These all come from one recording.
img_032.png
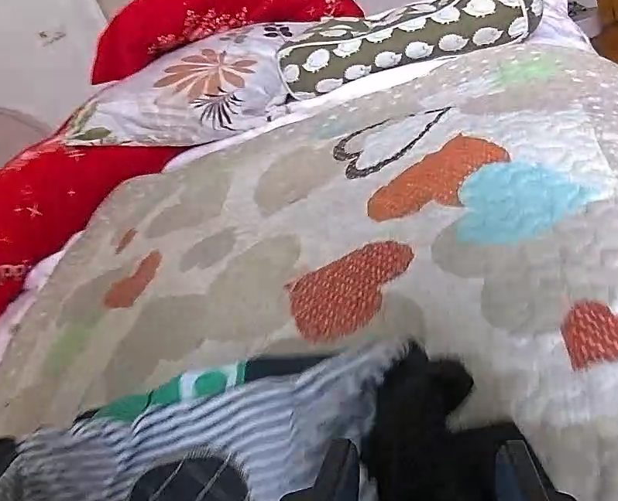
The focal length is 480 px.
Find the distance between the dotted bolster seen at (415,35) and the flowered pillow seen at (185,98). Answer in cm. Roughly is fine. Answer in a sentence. I'd say 40cm.
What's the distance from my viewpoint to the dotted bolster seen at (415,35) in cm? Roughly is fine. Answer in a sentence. Its depth is about 64cm.
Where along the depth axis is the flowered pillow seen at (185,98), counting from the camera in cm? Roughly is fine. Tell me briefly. Close to 79cm.
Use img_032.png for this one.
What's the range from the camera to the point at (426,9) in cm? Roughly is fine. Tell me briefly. Somewhere near 67cm.
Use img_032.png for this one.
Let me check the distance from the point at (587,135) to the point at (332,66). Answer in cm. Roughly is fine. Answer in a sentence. That's roughly 47cm.
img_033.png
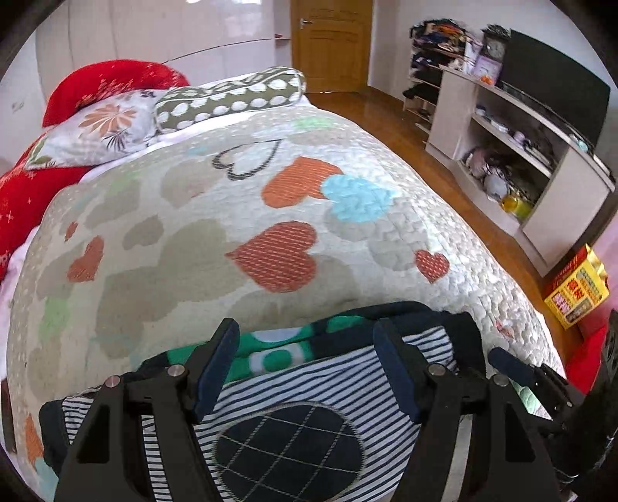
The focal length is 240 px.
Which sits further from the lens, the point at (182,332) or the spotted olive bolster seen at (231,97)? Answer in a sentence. The spotted olive bolster seen at (231,97) is deeper.
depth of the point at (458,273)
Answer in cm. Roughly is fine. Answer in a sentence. The depth is 23cm.
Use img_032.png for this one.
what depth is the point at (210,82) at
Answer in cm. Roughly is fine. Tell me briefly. Estimated at 81cm.
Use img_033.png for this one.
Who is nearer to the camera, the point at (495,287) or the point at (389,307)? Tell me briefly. The point at (389,307).
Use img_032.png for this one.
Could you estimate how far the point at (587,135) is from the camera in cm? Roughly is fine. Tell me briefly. 31cm, roughly.
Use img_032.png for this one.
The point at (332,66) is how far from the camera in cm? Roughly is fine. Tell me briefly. 70cm, roughly.
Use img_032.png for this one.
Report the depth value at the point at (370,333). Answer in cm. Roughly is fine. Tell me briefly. Somewhere near 26cm.
